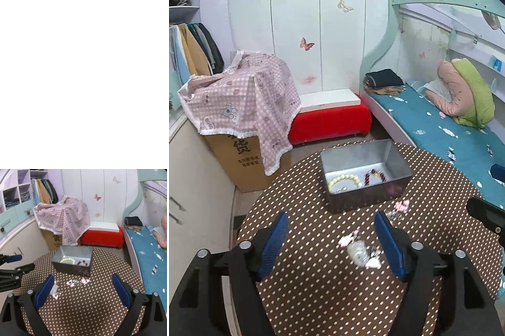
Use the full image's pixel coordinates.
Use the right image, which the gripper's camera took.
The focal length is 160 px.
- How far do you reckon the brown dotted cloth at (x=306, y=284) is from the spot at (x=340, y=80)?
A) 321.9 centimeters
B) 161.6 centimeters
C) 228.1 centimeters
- B)
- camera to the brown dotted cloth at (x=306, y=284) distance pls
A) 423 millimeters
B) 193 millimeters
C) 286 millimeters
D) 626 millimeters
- B)
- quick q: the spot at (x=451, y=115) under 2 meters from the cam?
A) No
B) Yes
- B)
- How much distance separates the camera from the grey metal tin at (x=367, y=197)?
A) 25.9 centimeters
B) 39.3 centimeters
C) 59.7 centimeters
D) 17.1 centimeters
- A)
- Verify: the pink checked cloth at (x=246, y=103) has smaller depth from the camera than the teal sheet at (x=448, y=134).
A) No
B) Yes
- B)
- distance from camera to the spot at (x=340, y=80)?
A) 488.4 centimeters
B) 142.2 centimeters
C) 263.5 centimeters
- B)
